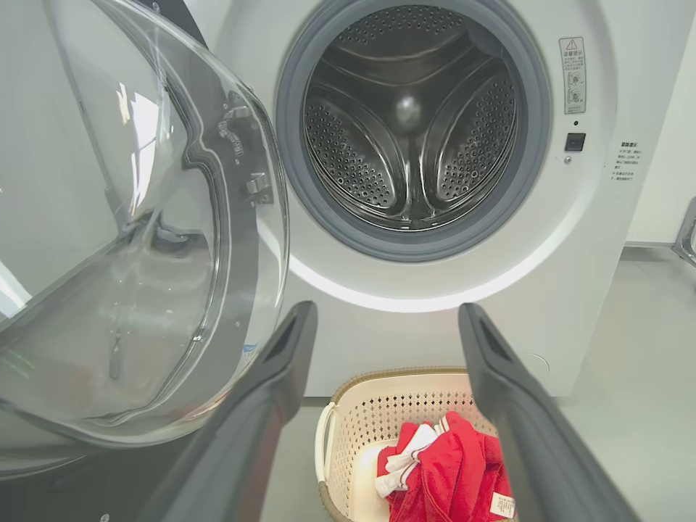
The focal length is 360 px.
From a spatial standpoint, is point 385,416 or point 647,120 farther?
point 385,416

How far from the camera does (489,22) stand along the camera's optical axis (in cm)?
33.2

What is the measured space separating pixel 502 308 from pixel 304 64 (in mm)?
398

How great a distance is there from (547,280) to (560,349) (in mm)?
135

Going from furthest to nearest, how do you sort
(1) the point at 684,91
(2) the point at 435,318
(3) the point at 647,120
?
(1) the point at 684,91 → (2) the point at 435,318 → (3) the point at 647,120

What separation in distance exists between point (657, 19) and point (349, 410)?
575mm

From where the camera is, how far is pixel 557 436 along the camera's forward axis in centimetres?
5.7

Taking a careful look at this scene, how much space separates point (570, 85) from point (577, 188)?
0.121 metres

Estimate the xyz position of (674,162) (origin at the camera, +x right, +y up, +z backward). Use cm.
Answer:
(86.8, 26.5, -82.4)

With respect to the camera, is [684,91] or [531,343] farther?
[684,91]

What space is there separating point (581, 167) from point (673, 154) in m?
0.741

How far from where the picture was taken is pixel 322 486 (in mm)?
370

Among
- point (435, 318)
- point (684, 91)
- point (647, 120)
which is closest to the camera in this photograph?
point (647, 120)

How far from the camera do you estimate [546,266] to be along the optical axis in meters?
0.440

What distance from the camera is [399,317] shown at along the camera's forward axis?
51.3 cm

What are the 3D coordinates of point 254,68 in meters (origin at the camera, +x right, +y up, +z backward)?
(-0.101, 0.209, -0.395)

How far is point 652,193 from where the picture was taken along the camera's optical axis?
876mm

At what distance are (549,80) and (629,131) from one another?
0.347ft

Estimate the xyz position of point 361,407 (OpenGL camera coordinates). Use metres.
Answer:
(0.020, -0.211, -0.517)

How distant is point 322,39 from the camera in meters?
0.372

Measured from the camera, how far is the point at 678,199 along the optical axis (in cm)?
87.2

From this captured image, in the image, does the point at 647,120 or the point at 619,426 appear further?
the point at 619,426

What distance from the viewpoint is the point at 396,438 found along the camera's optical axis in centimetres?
53.4
